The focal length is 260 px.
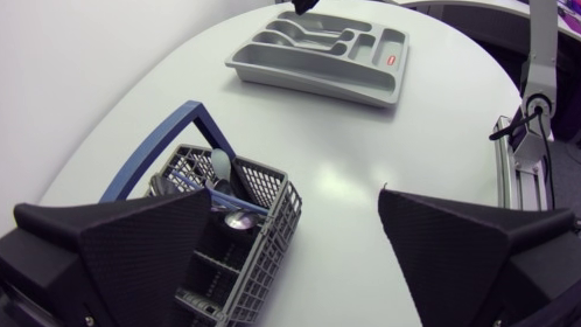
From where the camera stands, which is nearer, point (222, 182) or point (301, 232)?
point (222, 182)

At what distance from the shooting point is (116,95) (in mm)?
616

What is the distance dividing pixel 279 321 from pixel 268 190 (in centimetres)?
16.6

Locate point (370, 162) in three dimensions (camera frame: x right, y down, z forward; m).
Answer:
(0.124, 0.001, 0.399)

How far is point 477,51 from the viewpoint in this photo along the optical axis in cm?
53.2

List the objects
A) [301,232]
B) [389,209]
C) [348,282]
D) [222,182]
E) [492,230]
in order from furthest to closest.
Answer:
[301,232], [348,282], [222,182], [389,209], [492,230]

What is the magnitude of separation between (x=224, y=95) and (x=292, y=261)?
37.9cm

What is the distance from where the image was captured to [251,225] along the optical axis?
0.24m

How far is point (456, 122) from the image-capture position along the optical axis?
41.6cm

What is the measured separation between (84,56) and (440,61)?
89.3 centimetres

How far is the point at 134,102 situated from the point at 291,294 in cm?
59.0

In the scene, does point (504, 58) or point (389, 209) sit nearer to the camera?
point (389, 209)

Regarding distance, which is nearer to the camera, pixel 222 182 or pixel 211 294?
pixel 222 182

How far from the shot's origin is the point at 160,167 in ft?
1.48

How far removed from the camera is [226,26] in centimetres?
76.9

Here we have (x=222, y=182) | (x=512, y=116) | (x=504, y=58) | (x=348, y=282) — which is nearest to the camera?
(x=222, y=182)

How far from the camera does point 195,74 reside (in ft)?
2.03

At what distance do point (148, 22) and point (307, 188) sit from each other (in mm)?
676

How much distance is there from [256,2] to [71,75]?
87.7 centimetres

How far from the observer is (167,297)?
69 millimetres

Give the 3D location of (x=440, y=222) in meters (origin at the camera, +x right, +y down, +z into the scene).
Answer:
(0.041, 0.018, 0.064)

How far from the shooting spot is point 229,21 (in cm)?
79.2

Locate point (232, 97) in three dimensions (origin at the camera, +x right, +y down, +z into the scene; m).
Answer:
(-0.123, -0.137, 0.536)
